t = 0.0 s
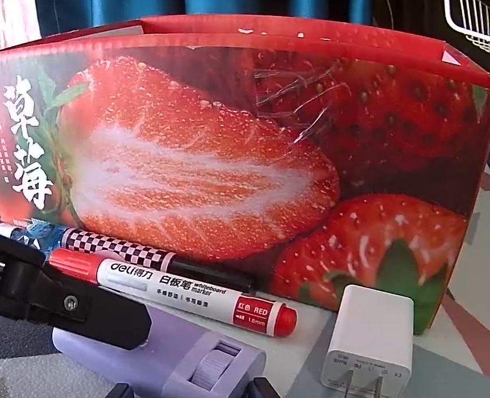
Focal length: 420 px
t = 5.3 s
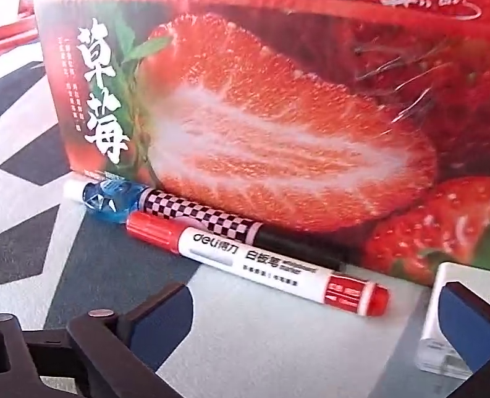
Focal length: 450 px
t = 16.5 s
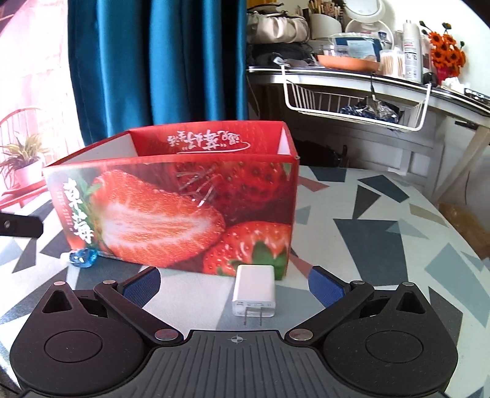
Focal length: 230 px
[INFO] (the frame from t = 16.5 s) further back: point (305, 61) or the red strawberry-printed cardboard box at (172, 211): point (305, 61)
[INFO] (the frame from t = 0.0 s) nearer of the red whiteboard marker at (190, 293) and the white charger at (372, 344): white charger
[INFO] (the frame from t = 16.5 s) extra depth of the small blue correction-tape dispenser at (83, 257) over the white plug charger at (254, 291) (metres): 0.049
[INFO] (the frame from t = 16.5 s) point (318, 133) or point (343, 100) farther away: point (318, 133)
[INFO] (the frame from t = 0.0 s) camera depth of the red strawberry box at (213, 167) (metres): 0.195
